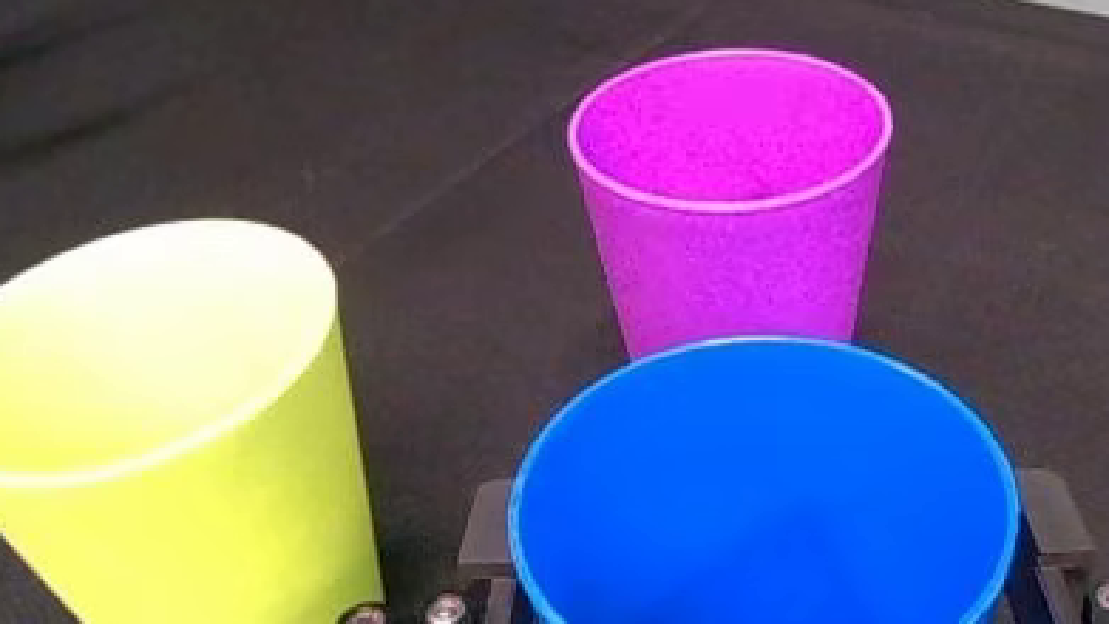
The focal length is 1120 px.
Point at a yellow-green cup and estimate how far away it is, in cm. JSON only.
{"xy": [140, 404], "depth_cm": 20.4}
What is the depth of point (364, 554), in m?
0.20
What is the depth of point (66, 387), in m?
0.19
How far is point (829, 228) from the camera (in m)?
0.20
